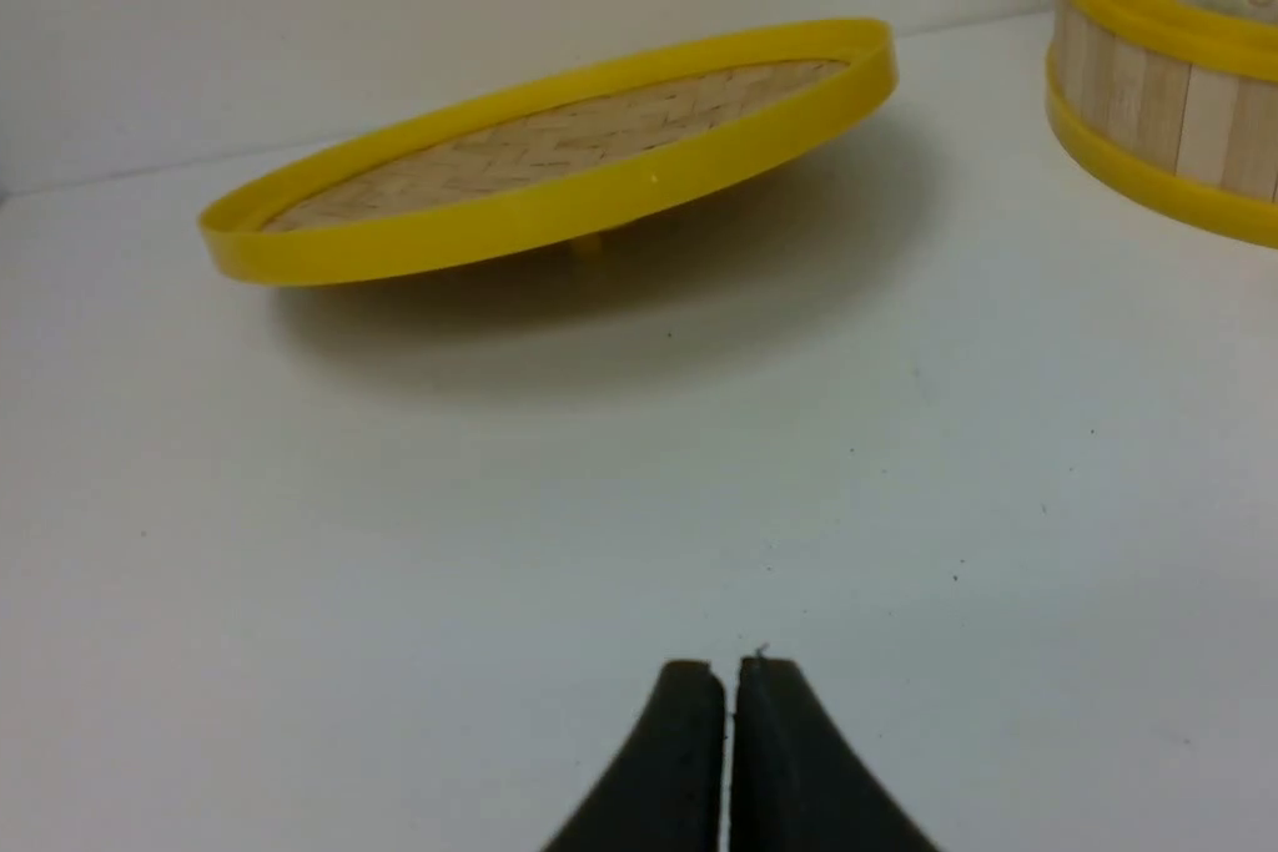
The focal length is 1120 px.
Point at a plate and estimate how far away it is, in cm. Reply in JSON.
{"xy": [408, 172], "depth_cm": 47.7}
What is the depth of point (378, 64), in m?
0.522
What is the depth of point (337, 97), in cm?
53.1
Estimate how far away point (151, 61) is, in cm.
50.7
